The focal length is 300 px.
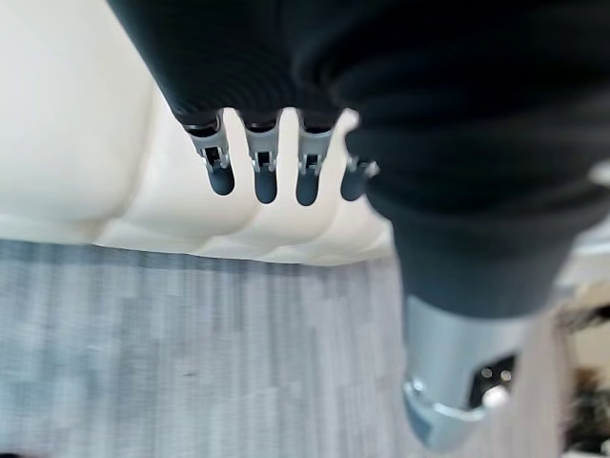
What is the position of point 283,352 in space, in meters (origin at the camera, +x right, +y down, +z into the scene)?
(-0.080, 0.312, 0.887)

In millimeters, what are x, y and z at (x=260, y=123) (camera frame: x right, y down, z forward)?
(-22, -54, 132)

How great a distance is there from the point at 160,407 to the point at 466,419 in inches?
27.93

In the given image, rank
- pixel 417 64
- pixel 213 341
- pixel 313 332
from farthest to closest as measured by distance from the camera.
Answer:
1. pixel 313 332
2. pixel 213 341
3. pixel 417 64

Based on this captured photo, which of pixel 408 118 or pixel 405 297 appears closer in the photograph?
pixel 408 118

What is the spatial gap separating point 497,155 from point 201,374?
78.9cm

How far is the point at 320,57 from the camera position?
1.91 inches

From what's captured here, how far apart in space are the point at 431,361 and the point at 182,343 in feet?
2.346

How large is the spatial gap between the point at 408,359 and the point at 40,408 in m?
0.672

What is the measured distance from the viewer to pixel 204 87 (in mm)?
71

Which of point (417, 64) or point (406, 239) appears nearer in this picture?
point (417, 64)

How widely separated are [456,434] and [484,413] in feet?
0.042

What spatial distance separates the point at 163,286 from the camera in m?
0.685

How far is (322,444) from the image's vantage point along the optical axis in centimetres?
93.3

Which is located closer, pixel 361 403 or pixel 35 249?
pixel 35 249

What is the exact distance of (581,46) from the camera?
0.115 feet

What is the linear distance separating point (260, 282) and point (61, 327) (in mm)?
449

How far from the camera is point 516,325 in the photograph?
64 millimetres

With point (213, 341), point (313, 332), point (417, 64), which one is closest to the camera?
point (417, 64)

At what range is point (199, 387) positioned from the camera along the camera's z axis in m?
0.703

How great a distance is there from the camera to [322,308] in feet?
3.382

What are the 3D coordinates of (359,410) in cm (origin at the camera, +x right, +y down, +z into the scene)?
(17.5, 58.5, 107.8)

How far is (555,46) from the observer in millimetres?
35
